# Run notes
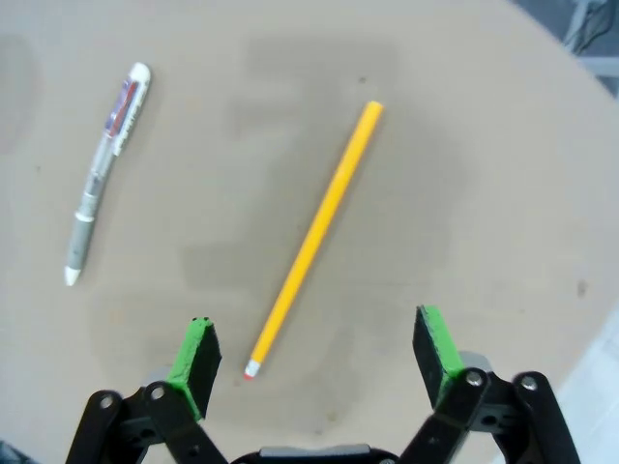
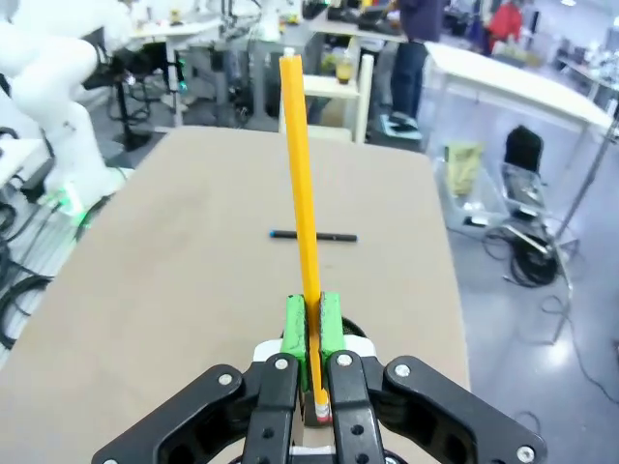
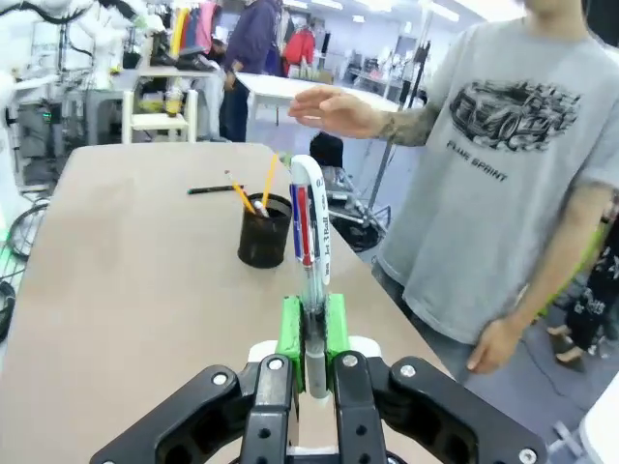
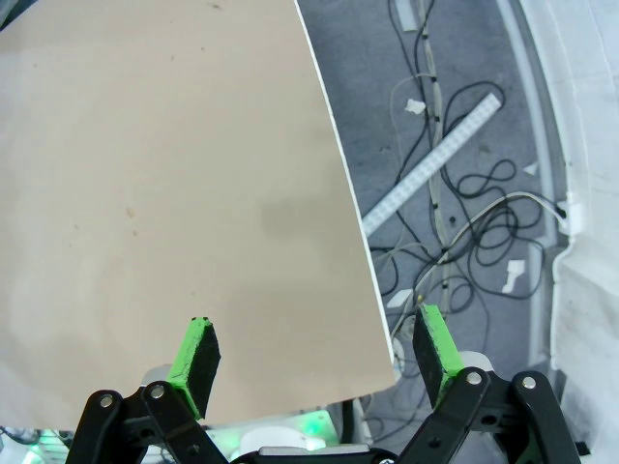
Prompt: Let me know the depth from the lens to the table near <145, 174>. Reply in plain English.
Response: The table near <145, 174> sits about 32.6 cm away.

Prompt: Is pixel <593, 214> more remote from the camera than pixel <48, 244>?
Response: yep

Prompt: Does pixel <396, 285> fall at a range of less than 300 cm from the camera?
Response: yep

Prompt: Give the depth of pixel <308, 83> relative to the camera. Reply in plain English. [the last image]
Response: Its depth is about 30.7 cm.

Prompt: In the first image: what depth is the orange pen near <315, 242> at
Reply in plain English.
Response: Maybe 19.3 cm.

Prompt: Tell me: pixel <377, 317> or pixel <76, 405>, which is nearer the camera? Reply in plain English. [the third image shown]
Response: Pixel <76, 405> is closer to the camera.

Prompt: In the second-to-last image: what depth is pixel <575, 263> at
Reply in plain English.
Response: About 43.7 cm from the camera.

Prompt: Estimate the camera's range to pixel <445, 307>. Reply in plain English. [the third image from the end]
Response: Roughly 45.1 cm.

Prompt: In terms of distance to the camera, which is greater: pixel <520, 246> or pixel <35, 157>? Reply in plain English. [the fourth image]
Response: Pixel <520, 246>, it's more distant.

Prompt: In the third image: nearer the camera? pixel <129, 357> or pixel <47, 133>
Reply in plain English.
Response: Pixel <129, 357> is the nearer one.

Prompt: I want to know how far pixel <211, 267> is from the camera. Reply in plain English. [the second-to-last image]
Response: The depth is 54.9 cm.

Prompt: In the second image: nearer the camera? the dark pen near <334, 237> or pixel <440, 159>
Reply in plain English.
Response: It looks like the dark pen near <334, 237> is nearer.

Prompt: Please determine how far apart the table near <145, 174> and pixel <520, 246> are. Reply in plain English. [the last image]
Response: About 149.3 cm apart.

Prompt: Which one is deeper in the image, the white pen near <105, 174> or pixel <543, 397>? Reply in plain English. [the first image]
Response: The white pen near <105, 174> is deeper.

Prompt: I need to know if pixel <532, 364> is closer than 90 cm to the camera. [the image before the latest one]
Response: nope

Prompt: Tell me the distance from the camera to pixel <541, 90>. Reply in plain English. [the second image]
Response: It's about 145.7 cm away.

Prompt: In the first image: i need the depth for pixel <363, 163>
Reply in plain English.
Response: Somewhere near 18.3 cm.

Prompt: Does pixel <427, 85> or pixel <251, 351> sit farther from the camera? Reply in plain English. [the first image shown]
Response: Pixel <251, 351> lies farther out.

